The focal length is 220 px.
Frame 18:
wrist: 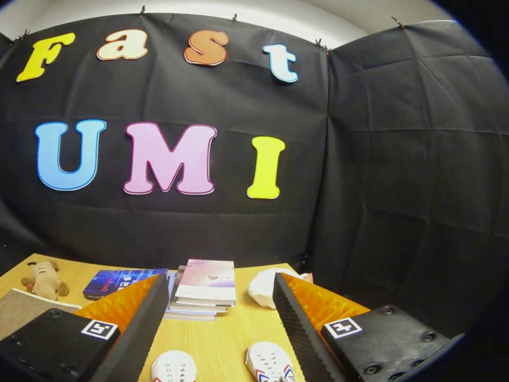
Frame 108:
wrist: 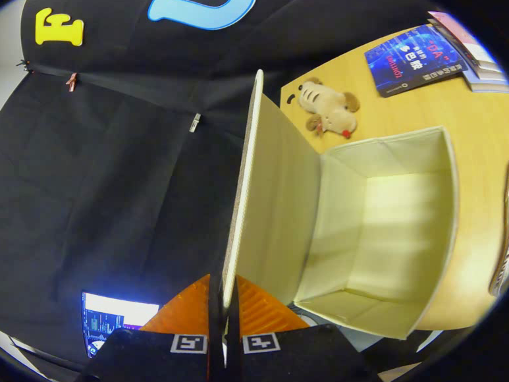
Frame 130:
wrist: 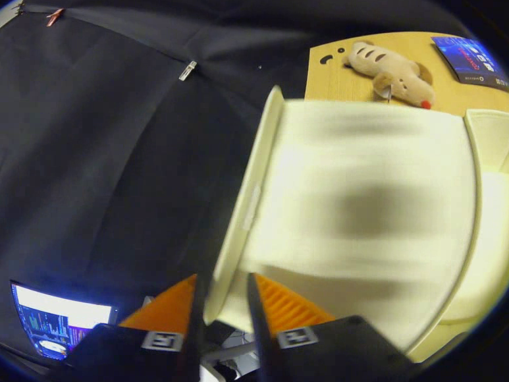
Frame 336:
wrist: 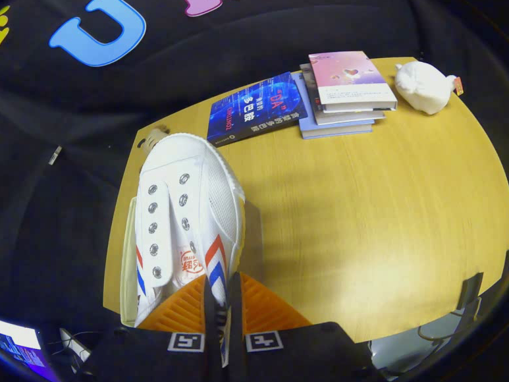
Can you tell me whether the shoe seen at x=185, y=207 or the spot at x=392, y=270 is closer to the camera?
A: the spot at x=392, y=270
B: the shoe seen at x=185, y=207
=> B
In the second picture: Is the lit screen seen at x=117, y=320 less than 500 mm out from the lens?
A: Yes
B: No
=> B
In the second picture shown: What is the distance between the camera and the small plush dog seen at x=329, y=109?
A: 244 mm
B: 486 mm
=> B
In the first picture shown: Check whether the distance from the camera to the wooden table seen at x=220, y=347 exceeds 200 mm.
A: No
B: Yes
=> B
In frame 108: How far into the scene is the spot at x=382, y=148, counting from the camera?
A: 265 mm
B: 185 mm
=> A
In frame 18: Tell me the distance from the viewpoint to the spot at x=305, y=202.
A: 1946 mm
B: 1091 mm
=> B
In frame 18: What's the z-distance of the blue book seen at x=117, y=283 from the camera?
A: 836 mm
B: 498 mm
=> B
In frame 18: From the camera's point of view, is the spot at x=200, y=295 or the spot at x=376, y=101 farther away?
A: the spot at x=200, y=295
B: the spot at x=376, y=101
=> B
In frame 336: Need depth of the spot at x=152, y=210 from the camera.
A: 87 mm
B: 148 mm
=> B
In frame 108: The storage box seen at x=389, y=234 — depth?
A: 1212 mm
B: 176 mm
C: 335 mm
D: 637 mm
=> C
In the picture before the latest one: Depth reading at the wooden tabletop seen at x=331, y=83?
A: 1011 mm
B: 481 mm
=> B
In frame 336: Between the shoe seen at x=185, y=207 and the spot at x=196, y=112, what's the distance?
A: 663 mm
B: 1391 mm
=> A
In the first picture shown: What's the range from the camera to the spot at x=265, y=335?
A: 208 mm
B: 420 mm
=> B
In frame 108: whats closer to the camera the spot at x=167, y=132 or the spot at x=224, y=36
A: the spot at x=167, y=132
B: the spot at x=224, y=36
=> B
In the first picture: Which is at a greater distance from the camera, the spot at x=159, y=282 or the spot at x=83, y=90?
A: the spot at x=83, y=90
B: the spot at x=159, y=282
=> A
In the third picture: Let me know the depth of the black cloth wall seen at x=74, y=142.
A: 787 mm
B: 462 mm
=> B
